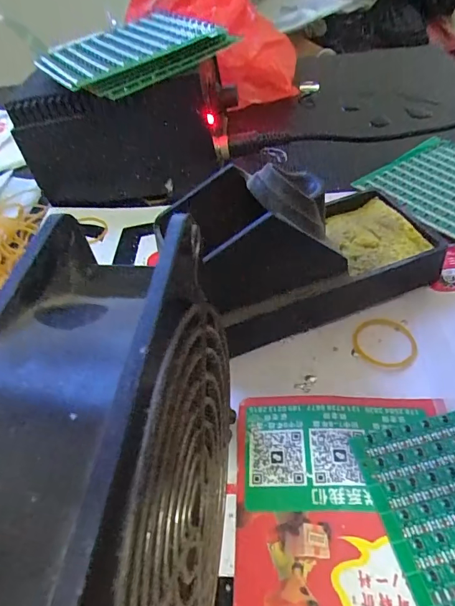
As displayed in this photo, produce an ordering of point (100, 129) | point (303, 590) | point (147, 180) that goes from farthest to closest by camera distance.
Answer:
point (147, 180)
point (100, 129)
point (303, 590)

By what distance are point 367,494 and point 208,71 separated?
0.313m

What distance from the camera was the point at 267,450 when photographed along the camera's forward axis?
7.13 inches

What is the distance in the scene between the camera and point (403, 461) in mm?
169

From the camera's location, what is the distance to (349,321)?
229mm

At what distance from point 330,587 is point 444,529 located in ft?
0.155

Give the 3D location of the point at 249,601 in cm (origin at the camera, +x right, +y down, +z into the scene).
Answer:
(0.8, 10.6, 14.7)

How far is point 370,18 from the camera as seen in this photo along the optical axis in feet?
3.845

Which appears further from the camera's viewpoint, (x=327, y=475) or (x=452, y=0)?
(x=452, y=0)

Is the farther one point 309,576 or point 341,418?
point 341,418

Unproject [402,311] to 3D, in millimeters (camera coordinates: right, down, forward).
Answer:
(98, 5, 230)

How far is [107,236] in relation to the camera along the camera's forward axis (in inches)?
11.83

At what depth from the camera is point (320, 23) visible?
1.101 meters

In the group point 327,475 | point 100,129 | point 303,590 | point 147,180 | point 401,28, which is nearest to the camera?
point 303,590

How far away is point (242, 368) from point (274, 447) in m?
0.045

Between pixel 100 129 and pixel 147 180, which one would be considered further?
pixel 147 180

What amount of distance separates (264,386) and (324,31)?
48.82 inches

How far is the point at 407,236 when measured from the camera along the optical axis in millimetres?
242

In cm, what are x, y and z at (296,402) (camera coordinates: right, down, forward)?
(3.2, 4.7, 19.2)

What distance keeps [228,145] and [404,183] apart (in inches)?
5.20

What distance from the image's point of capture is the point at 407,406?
7.42 inches

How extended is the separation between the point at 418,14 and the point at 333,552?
5.094 feet

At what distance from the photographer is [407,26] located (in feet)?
4.088
